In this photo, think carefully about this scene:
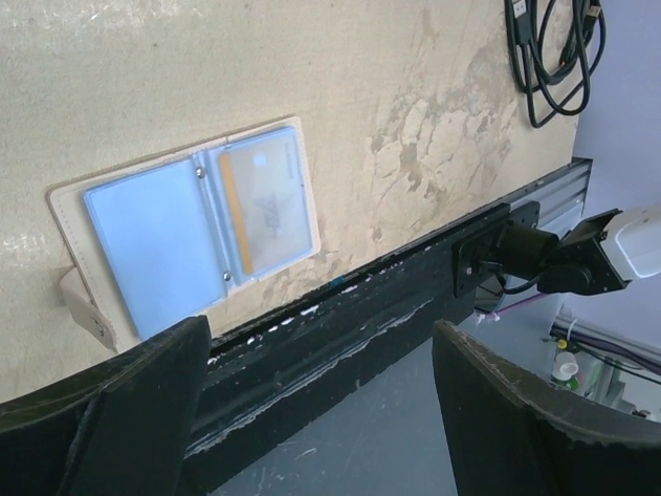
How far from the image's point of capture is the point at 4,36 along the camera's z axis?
0.636ft

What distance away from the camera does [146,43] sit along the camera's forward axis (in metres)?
0.232

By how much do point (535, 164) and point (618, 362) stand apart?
1.423ft

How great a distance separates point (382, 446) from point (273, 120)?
0.383 m

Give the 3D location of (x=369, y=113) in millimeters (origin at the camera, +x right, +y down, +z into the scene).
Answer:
(31, -106, 355)

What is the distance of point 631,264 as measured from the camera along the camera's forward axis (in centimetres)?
41.6

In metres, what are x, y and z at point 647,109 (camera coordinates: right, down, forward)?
(0.461, -0.201, 0.636)

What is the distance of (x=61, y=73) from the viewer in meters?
0.211

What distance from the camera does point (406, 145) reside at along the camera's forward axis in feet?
1.311

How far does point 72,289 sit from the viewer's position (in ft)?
0.764

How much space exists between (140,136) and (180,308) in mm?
106

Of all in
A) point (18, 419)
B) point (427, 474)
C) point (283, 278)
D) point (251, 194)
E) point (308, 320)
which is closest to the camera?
point (18, 419)

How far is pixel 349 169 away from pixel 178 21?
6.37 inches

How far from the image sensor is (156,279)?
0.878 feet

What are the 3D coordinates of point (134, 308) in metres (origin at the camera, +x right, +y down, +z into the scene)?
(-0.114, 0.035, 0.264)

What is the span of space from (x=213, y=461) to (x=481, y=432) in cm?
29.3

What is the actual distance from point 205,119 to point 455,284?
0.348 m

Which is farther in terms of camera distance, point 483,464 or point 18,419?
point 483,464

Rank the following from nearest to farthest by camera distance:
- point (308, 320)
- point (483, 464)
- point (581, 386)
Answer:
point (483, 464)
point (308, 320)
point (581, 386)

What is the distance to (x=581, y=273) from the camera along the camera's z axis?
448 millimetres

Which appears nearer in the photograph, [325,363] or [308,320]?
[308,320]

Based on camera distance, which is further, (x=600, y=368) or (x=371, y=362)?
(x=600, y=368)

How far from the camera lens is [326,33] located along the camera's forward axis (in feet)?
1.004
